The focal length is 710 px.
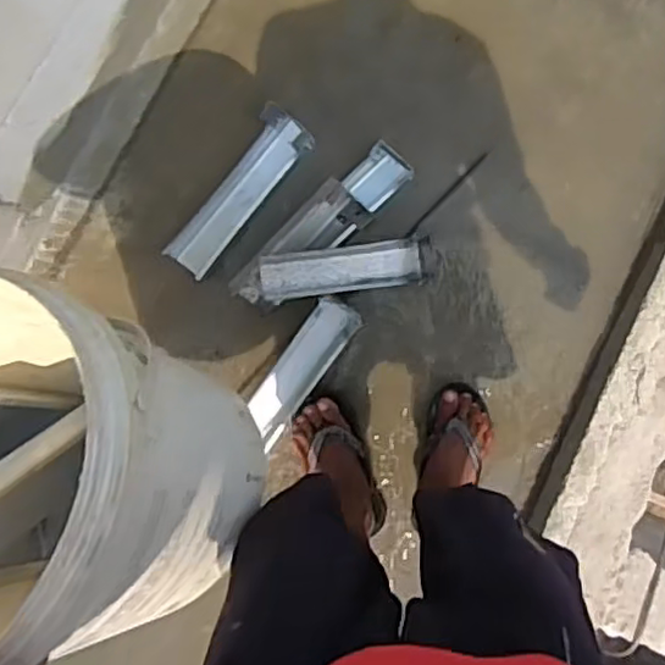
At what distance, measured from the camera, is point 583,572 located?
3.787ft

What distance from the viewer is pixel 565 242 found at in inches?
46.71

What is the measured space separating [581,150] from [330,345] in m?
0.567

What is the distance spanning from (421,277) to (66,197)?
574mm

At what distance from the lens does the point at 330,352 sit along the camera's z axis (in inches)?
49.07

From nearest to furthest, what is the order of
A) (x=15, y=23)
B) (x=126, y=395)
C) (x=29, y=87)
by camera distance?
(x=126, y=395) → (x=15, y=23) → (x=29, y=87)

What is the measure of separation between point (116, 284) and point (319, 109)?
44.1 centimetres

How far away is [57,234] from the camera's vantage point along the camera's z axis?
4.163 feet

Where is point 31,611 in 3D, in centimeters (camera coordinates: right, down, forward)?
(-17.7, 16.6, 55.3)

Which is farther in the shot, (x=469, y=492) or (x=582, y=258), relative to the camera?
(x=582, y=258)

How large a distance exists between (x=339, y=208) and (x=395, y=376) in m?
0.301

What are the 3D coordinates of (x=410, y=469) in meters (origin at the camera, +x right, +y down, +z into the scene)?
(0.145, 0.218, 1.260)

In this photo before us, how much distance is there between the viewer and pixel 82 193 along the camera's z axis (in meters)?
1.259

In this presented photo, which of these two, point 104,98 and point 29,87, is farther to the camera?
point 104,98

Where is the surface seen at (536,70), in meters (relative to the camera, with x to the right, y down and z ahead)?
(0.371, -0.484, 1.202)

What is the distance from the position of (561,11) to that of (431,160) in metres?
0.371

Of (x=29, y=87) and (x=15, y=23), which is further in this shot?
(x=29, y=87)

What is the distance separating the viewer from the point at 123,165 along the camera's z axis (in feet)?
4.208

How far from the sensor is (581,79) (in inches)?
46.69

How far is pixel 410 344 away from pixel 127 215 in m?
0.527

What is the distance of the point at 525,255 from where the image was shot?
121.0 cm

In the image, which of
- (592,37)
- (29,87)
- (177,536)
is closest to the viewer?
(177,536)

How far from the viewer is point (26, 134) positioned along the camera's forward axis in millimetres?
1091
